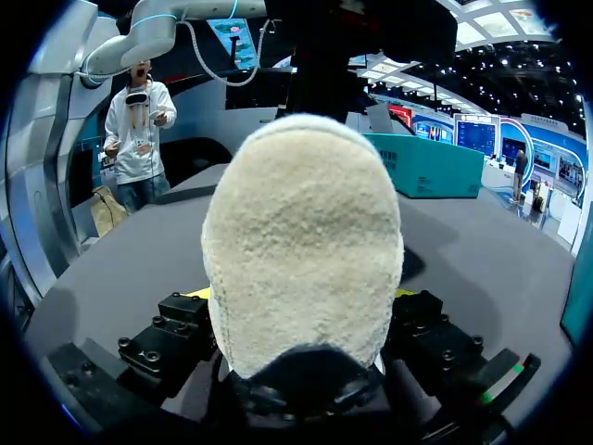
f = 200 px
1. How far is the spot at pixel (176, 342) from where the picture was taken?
About 47 millimeters.
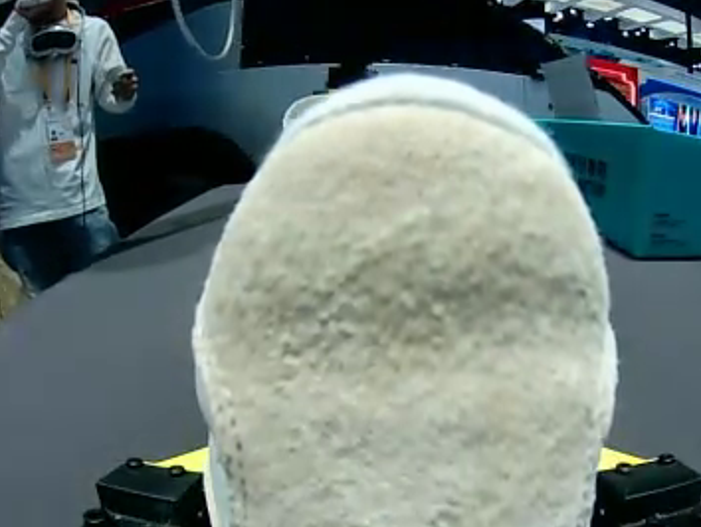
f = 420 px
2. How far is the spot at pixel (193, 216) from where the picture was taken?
About 628 millimeters.
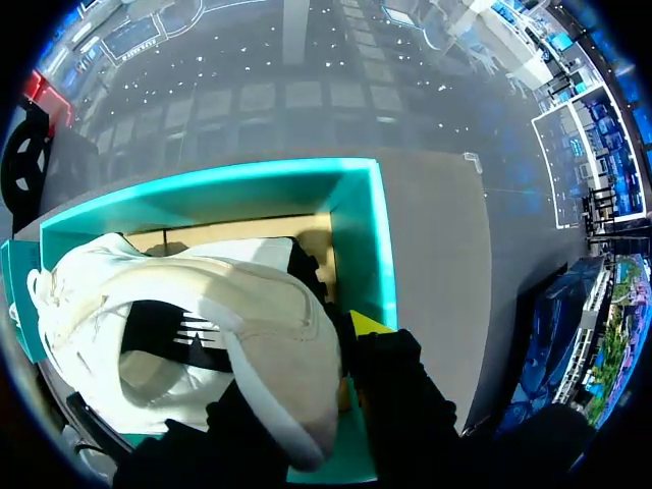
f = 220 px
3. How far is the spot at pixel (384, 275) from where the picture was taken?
About 121 millimeters.
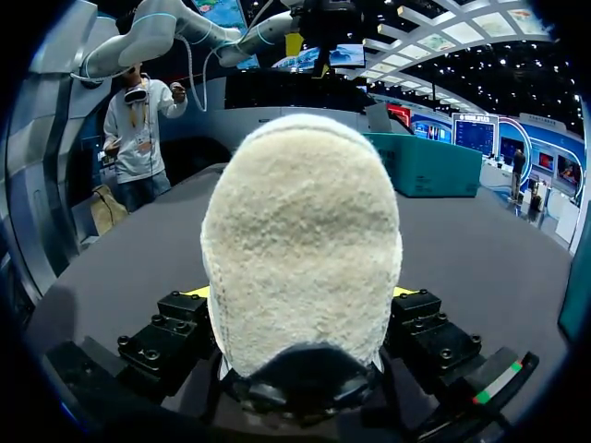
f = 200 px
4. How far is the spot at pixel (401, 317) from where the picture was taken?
About 67 millimeters.
